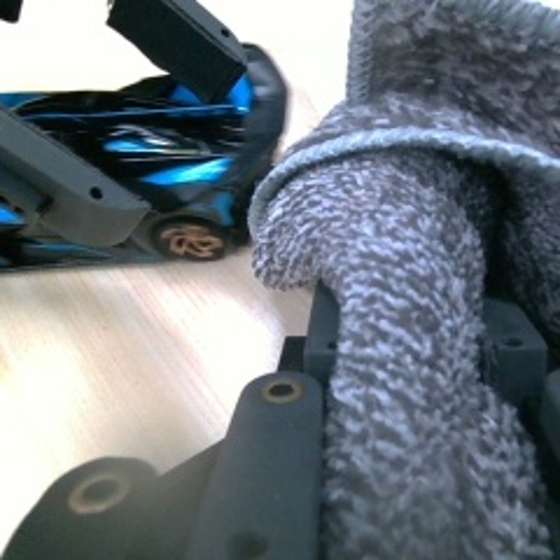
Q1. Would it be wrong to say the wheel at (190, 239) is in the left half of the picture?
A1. No.

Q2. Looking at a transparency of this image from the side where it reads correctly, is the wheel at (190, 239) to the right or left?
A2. Left.

